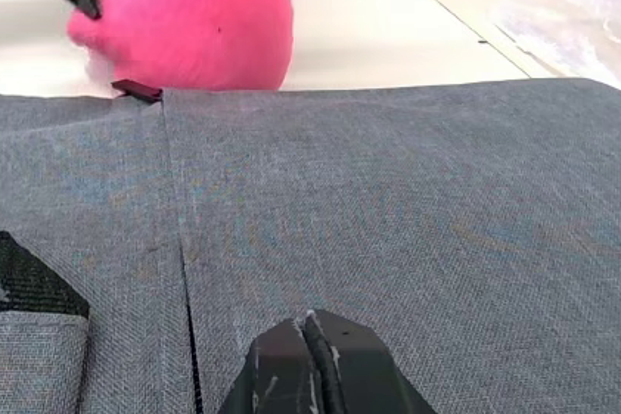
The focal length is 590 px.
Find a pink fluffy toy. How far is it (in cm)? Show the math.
Position in the image: (185, 15)
Endpoints: (73, 16), (291, 16)
Span in pixels = 291 - 73 = 218 px
Actual span ≈ 8.0 cm
Depth = focal length · actual span / span in pixels = 590 · 8.0 / 218 = 21.7 cm
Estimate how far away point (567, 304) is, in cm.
12.0
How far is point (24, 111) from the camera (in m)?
0.189
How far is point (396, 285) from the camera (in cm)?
12.0
